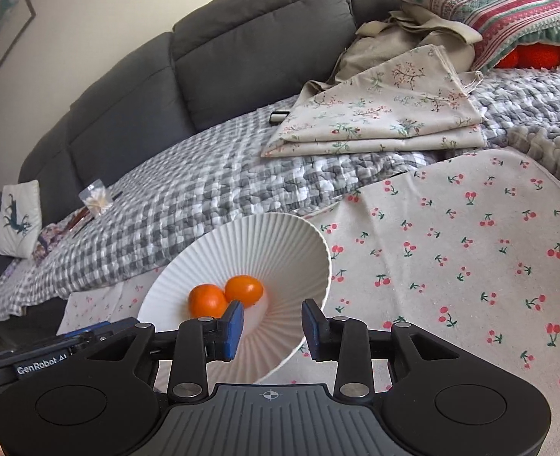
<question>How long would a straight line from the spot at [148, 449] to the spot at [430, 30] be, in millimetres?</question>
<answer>588 millimetres</answer>
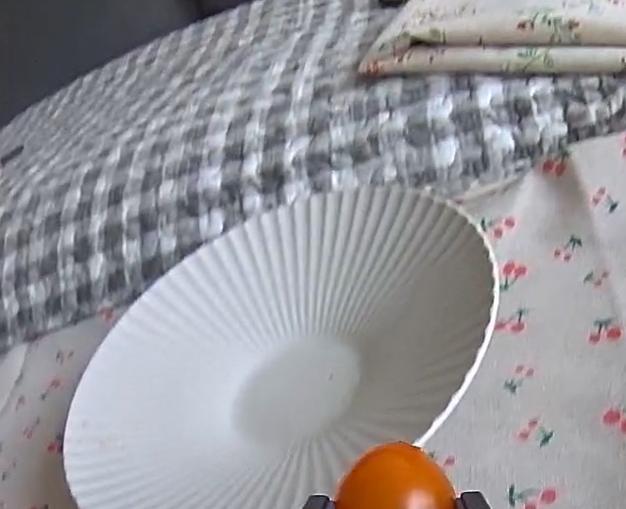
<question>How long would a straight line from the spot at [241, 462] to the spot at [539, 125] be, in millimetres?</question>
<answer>237 millimetres</answer>
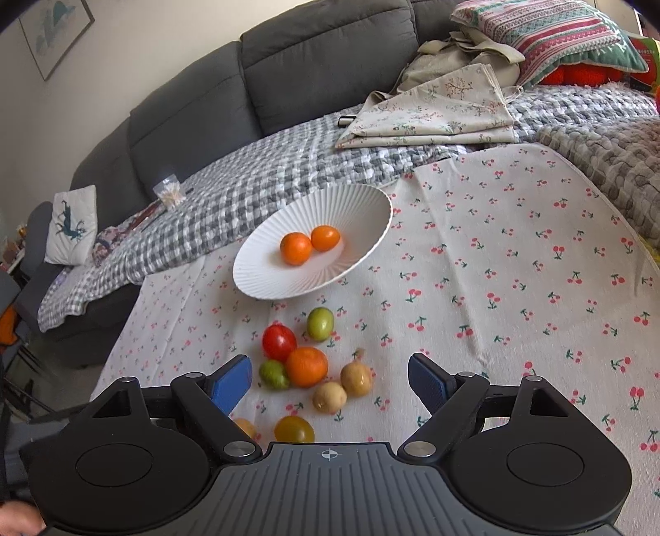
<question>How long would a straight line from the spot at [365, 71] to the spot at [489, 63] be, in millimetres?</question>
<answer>412 millimetres</answer>
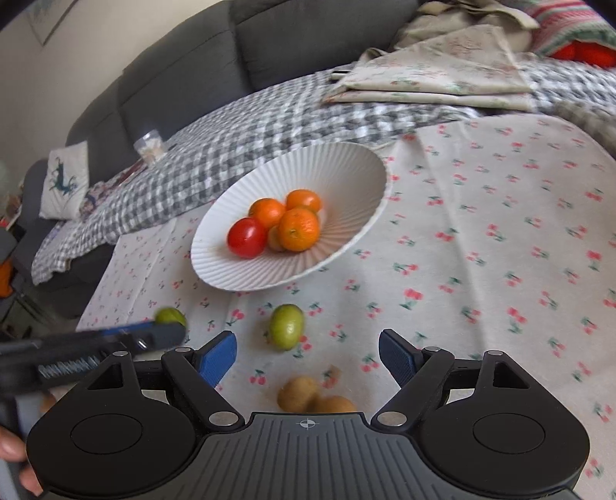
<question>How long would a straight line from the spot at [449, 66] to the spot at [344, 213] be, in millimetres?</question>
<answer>351 millimetres</answer>
